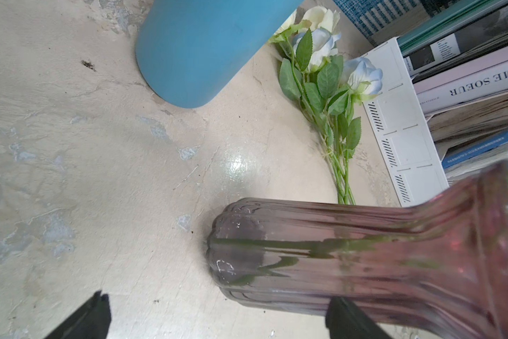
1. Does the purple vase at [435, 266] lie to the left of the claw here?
no
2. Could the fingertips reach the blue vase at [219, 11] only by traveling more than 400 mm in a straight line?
no
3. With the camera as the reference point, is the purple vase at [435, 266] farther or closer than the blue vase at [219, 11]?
closer
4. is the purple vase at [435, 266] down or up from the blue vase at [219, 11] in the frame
down
